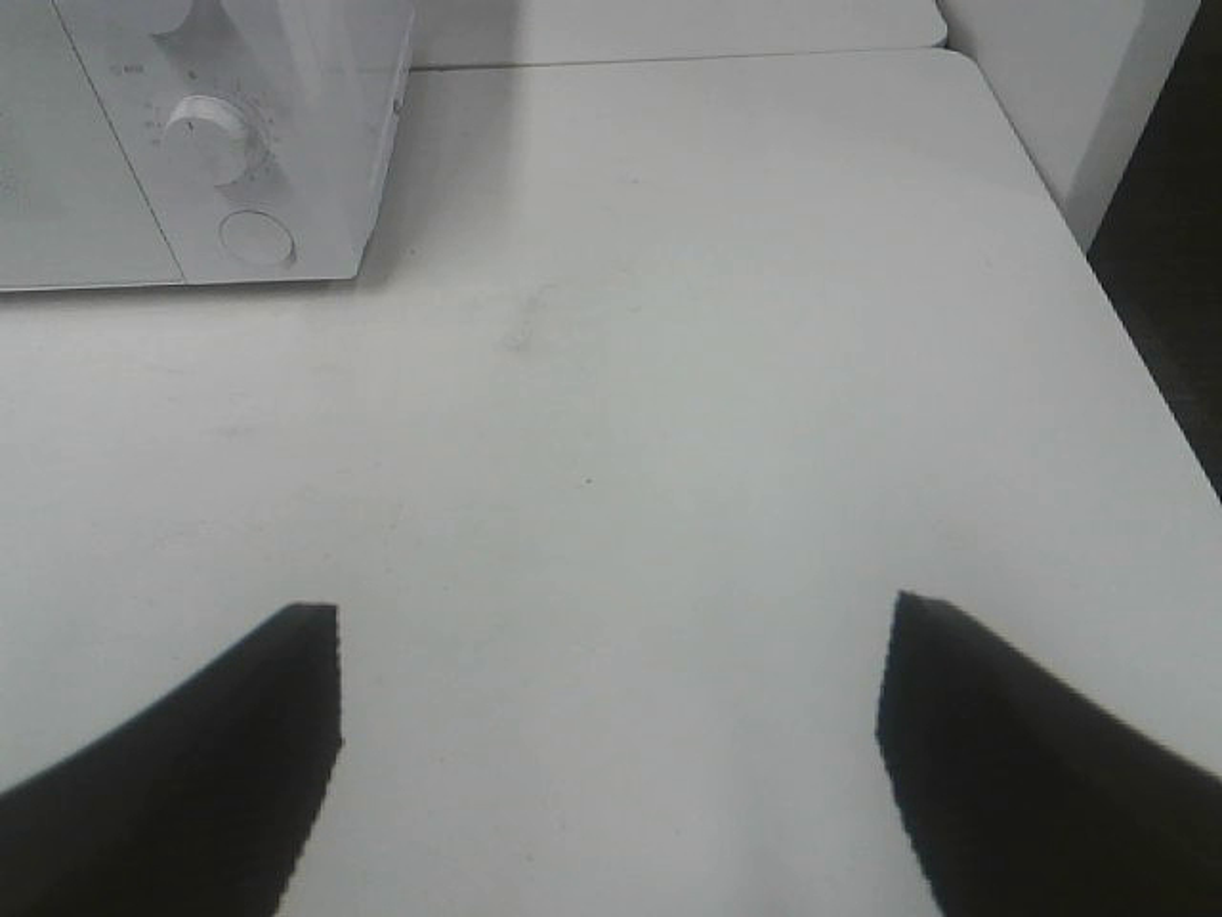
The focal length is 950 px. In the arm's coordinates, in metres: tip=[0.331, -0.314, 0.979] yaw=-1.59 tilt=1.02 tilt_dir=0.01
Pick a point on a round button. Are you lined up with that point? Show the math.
Round button: at (256, 237)
Where the gripper would land if lowered straight down: below the picture
Error right in the picture ≈ -0.184 m
Error up in the picture ≈ 0.332 m
Picture right, in the arm's axes = (cos(yaw), sin(yaw)) = (cos(-1.59), sin(-1.59)) = (-0.019, -1.000)
Picture up, in the arm's axes = (-sin(yaw), cos(yaw)) = (1.000, -0.019)
Move = error right · picture right + error up · picture up = -0.184 · (-0.019, -1.000) + 0.332 · (1.000, -0.019) = (0.335, 0.178) m
New position = tip + move = (0.331, -0.314) + (0.335, 0.178) = (0.666, -0.136) m
Distance to move = √(0.335² + 0.178²) = 0.379 m
Lined up (within 0.02 m)? 0.379 ≥ 0.02, so no
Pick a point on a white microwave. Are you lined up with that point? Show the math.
White microwave: at (193, 142)
Where the gripper would land if lowered straight down: below the picture
Error right in the picture ≈ -0.189 m
Error up in the picture ≈ 0.318 m
Picture right, in the arm's axes = (cos(yaw), sin(yaw)) = (cos(-1.59), sin(-1.59)) = (-0.019, -1.000)
Picture up, in the arm's axes = (-sin(yaw), cos(yaw)) = (1.000, -0.019)
Move = error right · picture right + error up · picture up = -0.189 · (-0.019, -1.000) + 0.318 · (1.000, -0.019) = (0.322, 0.183) m
New position = tip + move = (0.331, -0.314) + (0.322, 0.183) = (0.653, -0.131) m
Distance to move = √(0.322² + 0.183²) = 0.370 m
Lined up (within 0.02 m)? 0.370 ≥ 0.02, so no
